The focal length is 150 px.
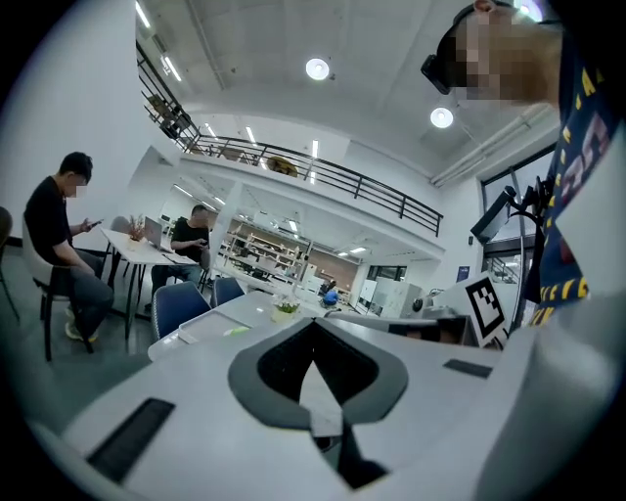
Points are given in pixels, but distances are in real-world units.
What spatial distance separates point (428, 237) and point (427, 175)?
2099 mm

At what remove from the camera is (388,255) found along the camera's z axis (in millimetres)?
5566

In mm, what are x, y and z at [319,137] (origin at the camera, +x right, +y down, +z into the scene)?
(345, -4108, 4798)

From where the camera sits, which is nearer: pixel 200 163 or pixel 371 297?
pixel 200 163

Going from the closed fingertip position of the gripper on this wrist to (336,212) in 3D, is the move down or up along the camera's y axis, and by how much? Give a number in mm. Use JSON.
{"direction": "up", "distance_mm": 800}

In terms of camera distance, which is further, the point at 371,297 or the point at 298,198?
the point at 371,297

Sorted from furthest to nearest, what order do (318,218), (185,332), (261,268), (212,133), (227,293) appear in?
(212,133) → (318,218) → (261,268) → (227,293) → (185,332)

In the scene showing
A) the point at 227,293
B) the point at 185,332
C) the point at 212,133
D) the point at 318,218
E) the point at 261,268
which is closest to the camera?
the point at 185,332

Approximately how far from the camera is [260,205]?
5189mm

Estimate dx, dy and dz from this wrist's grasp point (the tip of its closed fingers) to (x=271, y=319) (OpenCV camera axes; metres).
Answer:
(-0.245, 0.388, 0.738)

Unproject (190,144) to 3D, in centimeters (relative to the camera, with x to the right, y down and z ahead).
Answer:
(-372.3, -322.2, 331.0)

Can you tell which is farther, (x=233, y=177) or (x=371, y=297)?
(x=371, y=297)

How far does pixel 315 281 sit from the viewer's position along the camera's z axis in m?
5.936

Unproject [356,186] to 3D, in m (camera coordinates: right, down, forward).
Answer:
(1.134, -1.503, 3.404)

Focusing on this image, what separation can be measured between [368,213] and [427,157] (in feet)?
10.057

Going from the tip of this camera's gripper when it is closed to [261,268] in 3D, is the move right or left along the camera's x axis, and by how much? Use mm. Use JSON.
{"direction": "left", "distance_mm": 1007}

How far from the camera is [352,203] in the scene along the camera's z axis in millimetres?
3044

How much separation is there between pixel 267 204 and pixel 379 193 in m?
3.490

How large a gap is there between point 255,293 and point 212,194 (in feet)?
19.233

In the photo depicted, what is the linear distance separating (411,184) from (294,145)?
4691mm

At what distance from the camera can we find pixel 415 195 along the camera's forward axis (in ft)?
11.605

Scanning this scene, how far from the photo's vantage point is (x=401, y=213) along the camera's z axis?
131.30 inches

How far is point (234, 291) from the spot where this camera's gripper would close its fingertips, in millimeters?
1175

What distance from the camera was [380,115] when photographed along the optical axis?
10.478 ft

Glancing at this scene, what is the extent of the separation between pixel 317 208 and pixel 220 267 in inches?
104.09

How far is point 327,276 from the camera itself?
7649 mm

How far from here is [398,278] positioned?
4.902 meters
